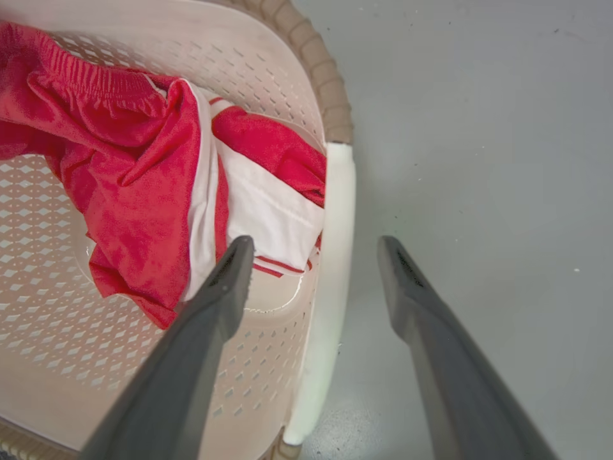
Which is the closer of the two, pixel 405,183 or pixel 177,63?

pixel 177,63

Pixel 177,63 to pixel 6,212, how far? Round it.

20 cm

Say the depth of pixel 487,208. Round it.

26 cm

How far away from the viewer does pixel 288,236 sit? Round it.

24 cm

From where this photo was taken, how far away is pixel 6,212? Round it.

26 cm

Has pixel 384,91 got more than 20 cm of space between it and the camera? Return a boolean.

true

the depth at pixel 119,245? Round it.

26 cm

